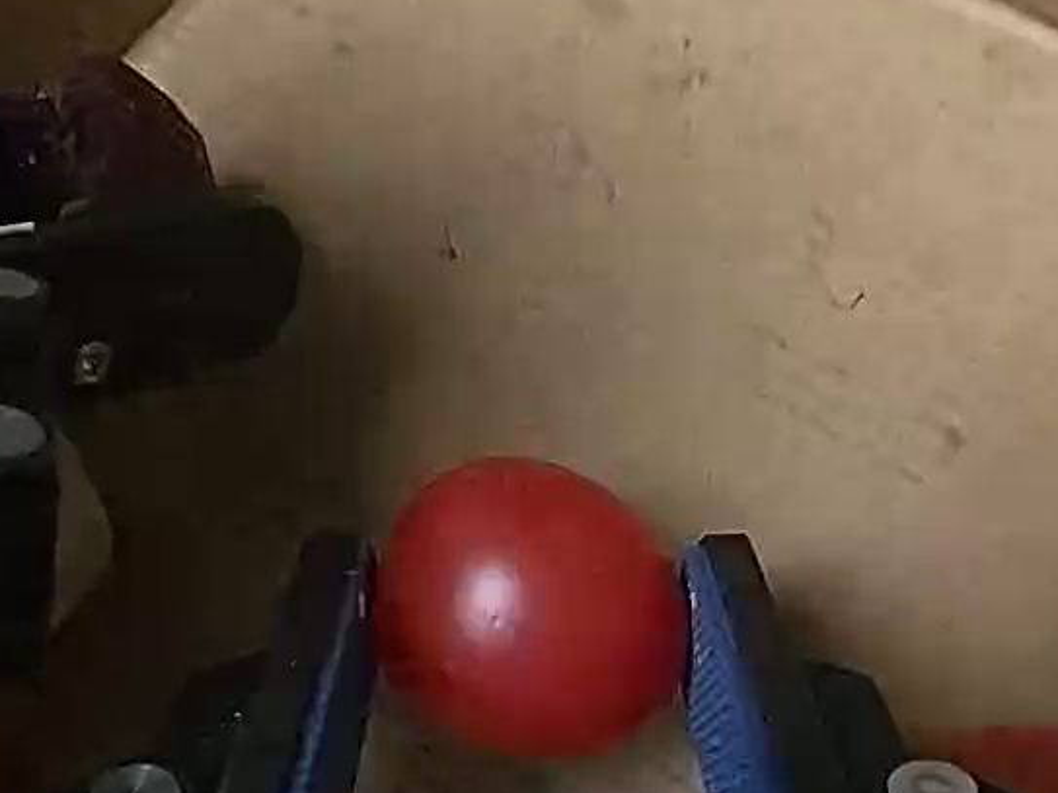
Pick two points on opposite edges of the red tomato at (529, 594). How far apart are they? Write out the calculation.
Actual span ≈ 2.9 cm
Edge pixels: (529, 460), (529, 755)
Span in the image = 755 - 460 = 295 px
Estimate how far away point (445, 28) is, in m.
0.19
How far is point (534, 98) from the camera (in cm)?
18.3
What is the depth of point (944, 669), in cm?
13.0
